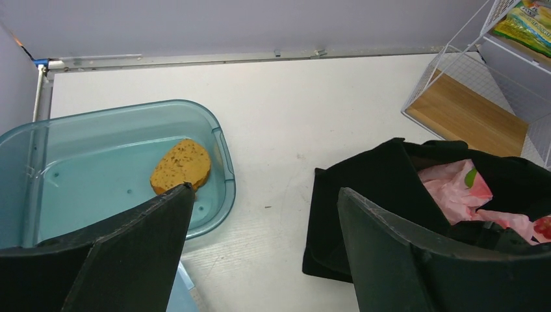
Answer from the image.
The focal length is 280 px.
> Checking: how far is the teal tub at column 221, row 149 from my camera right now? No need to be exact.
~49 cm
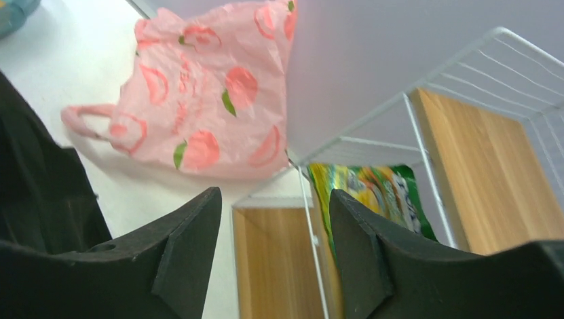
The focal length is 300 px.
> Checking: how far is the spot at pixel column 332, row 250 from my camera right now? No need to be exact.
~33 cm
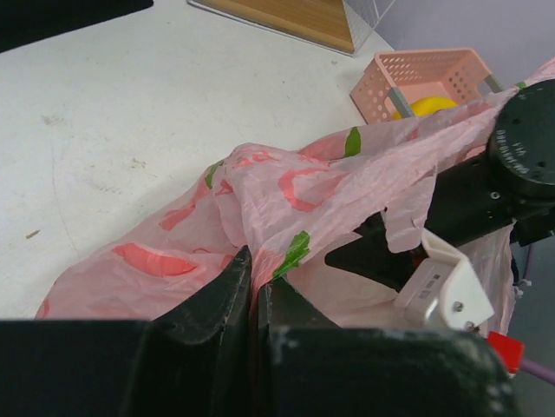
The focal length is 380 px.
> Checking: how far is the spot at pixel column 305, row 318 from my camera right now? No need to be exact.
~8 cm
